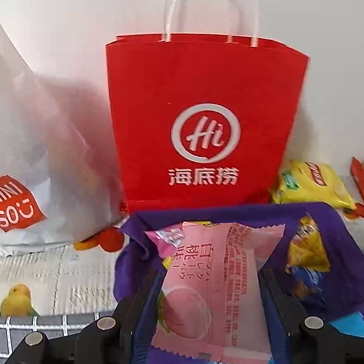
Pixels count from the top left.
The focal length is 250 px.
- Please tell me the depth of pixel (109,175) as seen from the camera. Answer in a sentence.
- From the viewpoint of this photo, pixel (109,175) is 38.2 cm away.
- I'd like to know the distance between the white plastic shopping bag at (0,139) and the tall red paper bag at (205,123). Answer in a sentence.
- A straight line from the white plastic shopping bag at (0,139) to the tall red paper bag at (205,123) would be 23.5 cm long.
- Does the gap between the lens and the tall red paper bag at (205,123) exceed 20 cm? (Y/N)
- Y
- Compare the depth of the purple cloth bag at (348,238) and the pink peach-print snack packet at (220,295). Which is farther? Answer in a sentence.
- Between the pink peach-print snack packet at (220,295) and the purple cloth bag at (348,238), the one that lies farther from the camera is the purple cloth bag.
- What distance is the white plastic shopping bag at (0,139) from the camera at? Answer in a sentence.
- The white plastic shopping bag at (0,139) lies at roughly 21.2 cm from the camera.
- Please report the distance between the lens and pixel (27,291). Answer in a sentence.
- The camera is separated from pixel (27,291) by 28.6 cm.
